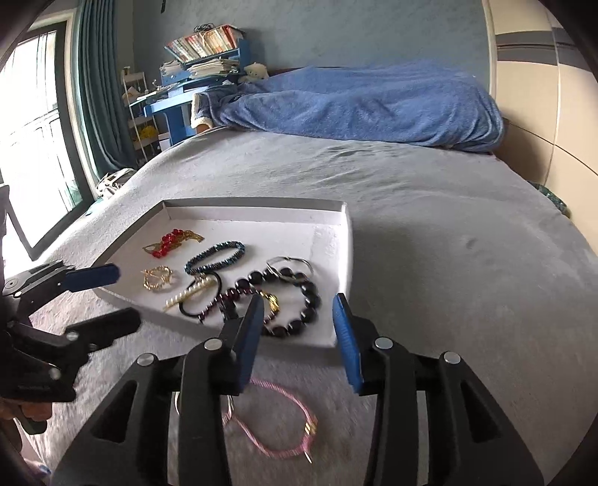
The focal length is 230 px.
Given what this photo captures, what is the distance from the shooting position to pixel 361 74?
0.85m

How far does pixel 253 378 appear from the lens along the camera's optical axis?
0.15 m

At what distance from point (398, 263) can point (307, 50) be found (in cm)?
172.2

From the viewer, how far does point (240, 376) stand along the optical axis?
0.222 feet

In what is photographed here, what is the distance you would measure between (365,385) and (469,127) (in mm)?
930

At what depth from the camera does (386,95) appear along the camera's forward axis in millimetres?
756

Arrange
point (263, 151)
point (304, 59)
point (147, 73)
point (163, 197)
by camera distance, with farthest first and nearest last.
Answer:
point (147, 73), point (304, 59), point (263, 151), point (163, 197)

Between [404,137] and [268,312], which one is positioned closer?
[268,312]

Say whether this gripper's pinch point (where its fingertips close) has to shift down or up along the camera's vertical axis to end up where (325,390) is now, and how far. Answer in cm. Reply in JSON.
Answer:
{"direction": "down", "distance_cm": 6.7}

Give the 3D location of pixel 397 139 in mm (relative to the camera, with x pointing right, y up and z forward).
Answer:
(380, 396, 739)

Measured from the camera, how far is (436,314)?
0.583 ft

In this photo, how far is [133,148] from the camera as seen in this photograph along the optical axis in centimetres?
160.8

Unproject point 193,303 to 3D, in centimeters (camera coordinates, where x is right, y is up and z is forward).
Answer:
(-10.3, -5.8, 20.9)

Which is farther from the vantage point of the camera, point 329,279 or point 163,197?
point 163,197

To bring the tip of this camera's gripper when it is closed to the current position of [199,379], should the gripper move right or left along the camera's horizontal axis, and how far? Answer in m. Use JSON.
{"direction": "left", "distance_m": 0.032}

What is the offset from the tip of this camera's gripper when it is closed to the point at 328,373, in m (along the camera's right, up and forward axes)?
(0.023, -0.059, 0.021)

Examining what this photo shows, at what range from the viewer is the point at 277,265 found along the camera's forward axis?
245 millimetres

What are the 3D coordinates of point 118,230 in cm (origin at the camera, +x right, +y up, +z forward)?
(-33.8, 2.9, 34.1)

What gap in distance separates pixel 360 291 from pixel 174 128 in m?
2.06

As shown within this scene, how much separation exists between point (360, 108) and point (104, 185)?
175.6 cm

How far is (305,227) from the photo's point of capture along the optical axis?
29.5 centimetres

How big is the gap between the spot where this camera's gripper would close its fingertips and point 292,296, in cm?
8.2

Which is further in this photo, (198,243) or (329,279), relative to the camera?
(198,243)

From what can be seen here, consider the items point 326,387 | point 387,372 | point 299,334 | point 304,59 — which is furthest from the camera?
point 304,59

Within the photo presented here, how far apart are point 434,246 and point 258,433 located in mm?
274

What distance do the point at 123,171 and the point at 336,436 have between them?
6.437ft

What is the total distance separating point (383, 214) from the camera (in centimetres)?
32.2
